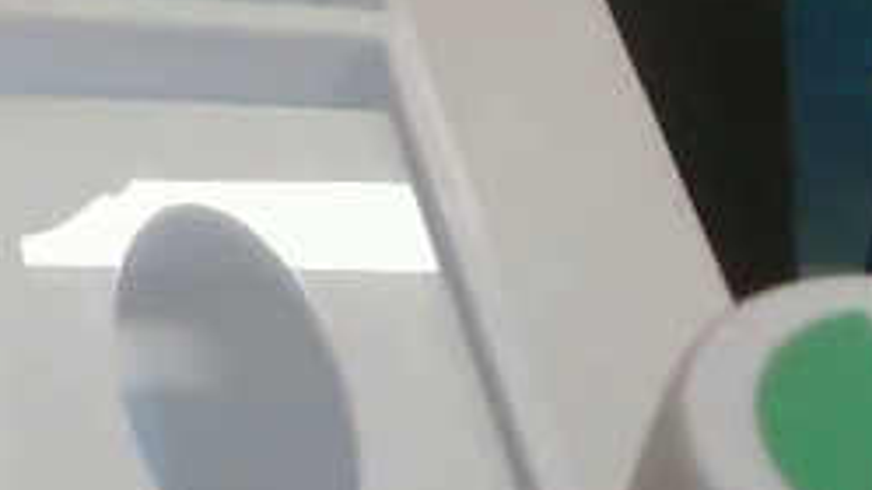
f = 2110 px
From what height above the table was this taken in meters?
0.325 meters

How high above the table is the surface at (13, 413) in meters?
0.074 meters

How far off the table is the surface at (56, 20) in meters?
0.078 meters

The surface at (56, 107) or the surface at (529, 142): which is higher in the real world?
The surface at (56, 107)

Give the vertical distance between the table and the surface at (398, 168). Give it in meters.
0.073 meters

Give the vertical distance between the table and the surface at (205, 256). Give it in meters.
0.068 meters

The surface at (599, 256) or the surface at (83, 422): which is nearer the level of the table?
The surface at (599, 256)

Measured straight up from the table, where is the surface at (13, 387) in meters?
0.073 meters

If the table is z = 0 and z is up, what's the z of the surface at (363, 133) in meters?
0.073 meters

